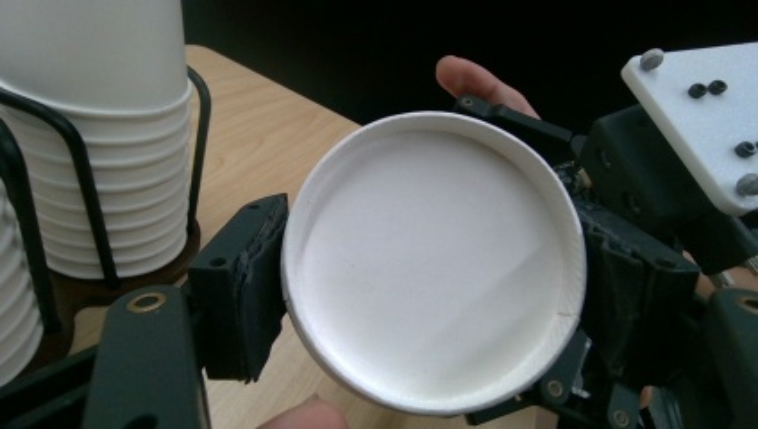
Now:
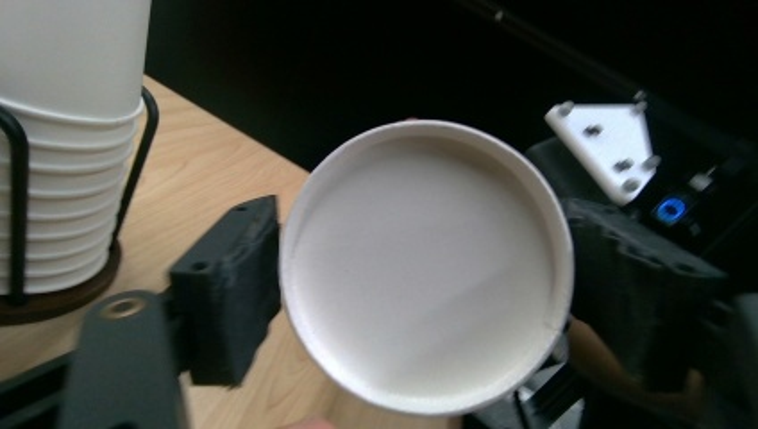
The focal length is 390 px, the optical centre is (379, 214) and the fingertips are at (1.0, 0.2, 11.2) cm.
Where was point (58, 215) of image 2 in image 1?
[129, 206]
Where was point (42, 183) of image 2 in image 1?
[106, 178]
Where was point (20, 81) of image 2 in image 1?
[64, 82]
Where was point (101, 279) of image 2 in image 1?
[182, 261]
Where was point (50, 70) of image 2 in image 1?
[90, 68]
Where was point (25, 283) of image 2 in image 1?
[116, 268]
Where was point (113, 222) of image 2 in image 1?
[186, 207]
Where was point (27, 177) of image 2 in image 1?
[91, 174]
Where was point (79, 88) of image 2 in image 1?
[120, 82]
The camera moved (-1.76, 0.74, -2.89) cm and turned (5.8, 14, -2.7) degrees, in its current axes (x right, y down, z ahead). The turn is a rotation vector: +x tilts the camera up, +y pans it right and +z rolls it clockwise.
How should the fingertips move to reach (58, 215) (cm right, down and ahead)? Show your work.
In image 1: (129, 206)
Lens distortion: small
With the camera's turn undone = (129, 206) rotated by (-5.8, -14, 2.7) degrees = (-35, 231)
Parallax in x = -35 − 58 = -93 px
Pixels from centre = -35 − 379 = -414 px
Depth = (focal length × move right − pixels from centre × move ahead) ÷ parallax = (390 × (-1.76) − (-414) × (-2.89)) ÷ (-93) = (-686.4 − 1196.46) ÷ (-93) = -1882.86 ÷ (-93) = 20.2 cm
Right of the camera ≈ -16.8 cm
Down from the camera ≈ 0.0 cm
From the fingertips = (right, down, depth) − fingertips = (-16.8, 0.0, 20.2) − (1.0, 0.2, 11.2) = (-17.8, -0.2, 9.0) cm
Between the fingers? no
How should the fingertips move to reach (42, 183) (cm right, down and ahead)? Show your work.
In image 1: (106, 178)
Lens distortion: small
With the camera's turn undone = (106, 178) rotated by (-5.8, -14, 2.7) degrees = (-65, 195)
Parallax in x = -65 − 42 = -107 px
Pixels from centre = -65 − 379 = -444 px
Depth = (focal length × move right − pixels from centre × move ahead) ÷ parallax = (390 × (-1.76) − (-444) × (-2.89)) ÷ (-107) = (-686.4 − 1283.16) ÷ (-107) = -1969.56 ÷ (-107) = 18.4 cm
Right of the camera ≈ -16.1 cm
Down from the camera ≈ -1.5 cm
From the fingertips = (right, down, depth) − fingertips = (-16.1, -1.5, 18.4) − (1.0, 0.2, 11.2) = (-17.1, -1.7, 7.2) cm
Between the fingers? no
